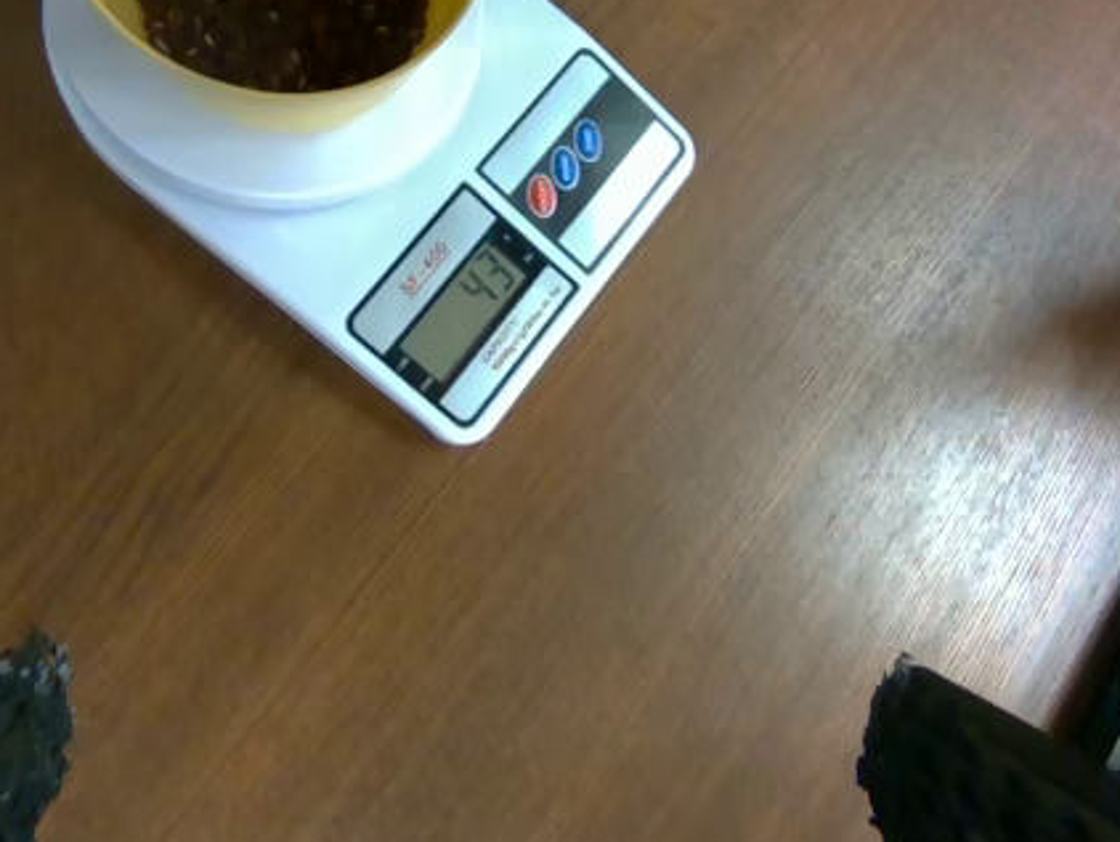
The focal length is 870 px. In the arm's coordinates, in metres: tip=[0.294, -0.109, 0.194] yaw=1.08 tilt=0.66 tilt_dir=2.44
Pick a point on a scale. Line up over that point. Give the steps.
Scale: pixel (436, 227)
Where the gripper would land: (380, 606)
Offset right in the image ≈ 0.013 m
Offset up in the image ≈ 0.130 m
Image right, in the arm's axes = (cos(yaw), sin(yaw)) = (cos(1.08), sin(1.08)) = (0.471, 0.882)
Image up, in the arm's axes = (-sin(yaw), cos(yaw)) = (-0.882, 0.471)
Move = offset right · image right + offset up · image up = 0.013 · (0.471, 0.882) + 0.130 · (-0.882, 0.471) = (-0.109, 0.073) m
Goal = tip + move = (0.294, -0.109) + (-0.109, 0.073) = (0.185, -0.036) m
Distance to move = √((-0.109)² + 0.073²) = 0.131 m
Lined up already (within 0.02 m)? 0.131 ≥ 0.02, so no
